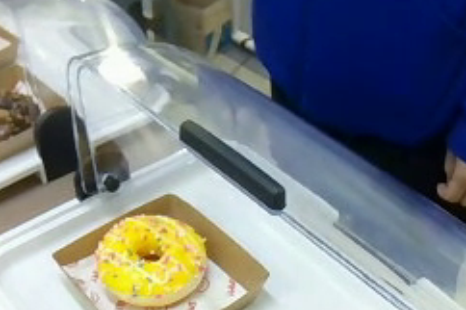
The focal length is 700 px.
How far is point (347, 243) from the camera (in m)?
0.387
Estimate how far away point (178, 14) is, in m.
2.593
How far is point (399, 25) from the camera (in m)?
0.628
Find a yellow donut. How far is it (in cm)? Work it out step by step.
Position in the image: (151, 257)
Edges: (97, 260), (207, 260)
Span in pixels = 207 - 97 = 110 px
Actual span: about 9.3 cm
Distance = focal length * actual span / span in pixels = 700 * 9.3 / 110 = 59.2 cm
